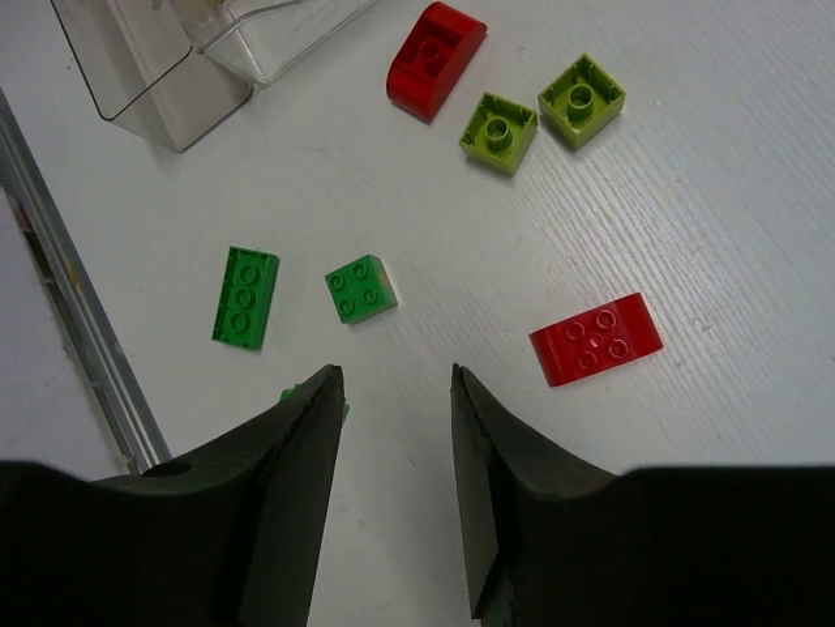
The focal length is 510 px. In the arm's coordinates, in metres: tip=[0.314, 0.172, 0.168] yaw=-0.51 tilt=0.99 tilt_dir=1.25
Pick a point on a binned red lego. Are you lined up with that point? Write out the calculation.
Binned red lego: pixel (616, 333)
Spot straight below the gripper: (480, 369)
Offset right in the image ≈ 0.073 m
Offset up in the image ≈ 0.019 m
Image right, in the arm's axes = (cos(yaw), sin(yaw)) = (cos(-0.51), sin(-0.51)) = (0.873, -0.488)
Image up, in the arm's axes = (-sin(yaw), cos(yaw)) = (0.488, 0.873)
Move = offset right × image right + offset up × image up = 0.073 × (0.873, -0.488) + 0.019 × (0.488, 0.873) = (0.073, -0.019) m
Goal = tip + move = (0.314, 0.172) + (0.073, -0.019) = (0.387, 0.153) m
Distance to move = √(0.073² + (-0.019)²) = 0.075 m
Lined up (within 0.02 m)? 0.075 ≥ 0.02, so no
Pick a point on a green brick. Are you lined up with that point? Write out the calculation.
Green brick: pixel (583, 98)
Spot straight below the gripper: (480, 369)
Offset right in the image ≈ 0.060 m
Offset up in the image ≈ 0.146 m
Image right, in the arm's axes = (cos(yaw), sin(yaw)) = (cos(-0.51), sin(-0.51)) = (0.873, -0.488)
Image up, in the arm's axes = (-sin(yaw), cos(yaw)) = (0.488, 0.873)
Move = offset right × image right + offset up × image up = 0.060 × (0.873, -0.488) + 0.146 × (0.488, 0.873) = (0.124, 0.098) m
Goal = tip + move = (0.314, 0.172) + (0.124, 0.098) = (0.438, 0.270) m
Distance to move = √(0.124² + 0.098²) = 0.158 m
Lined up (within 0.02 m)? 0.158 ≥ 0.02, so no
